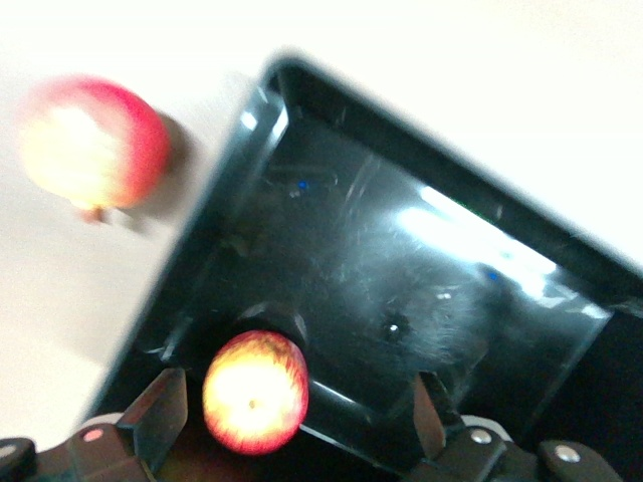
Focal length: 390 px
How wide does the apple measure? 6.7 centimeters.
